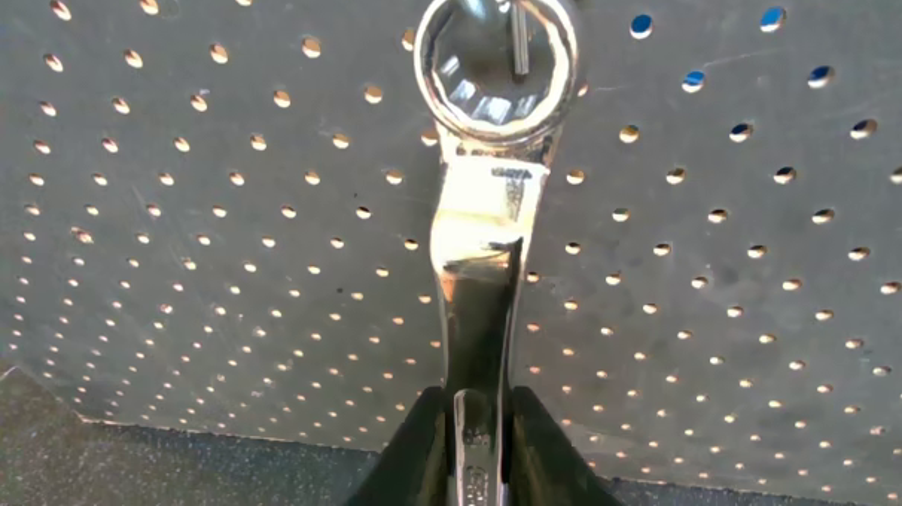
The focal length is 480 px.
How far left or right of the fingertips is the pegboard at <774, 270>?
Best guess: 87 millimetres to the right.

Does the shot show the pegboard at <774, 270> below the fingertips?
No.

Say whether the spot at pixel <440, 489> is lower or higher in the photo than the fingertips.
In the photo, the spot at pixel <440, 489> appears lower than the fingertips.

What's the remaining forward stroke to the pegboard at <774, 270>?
The pegboard at <774, 270>: 57 millimetres.

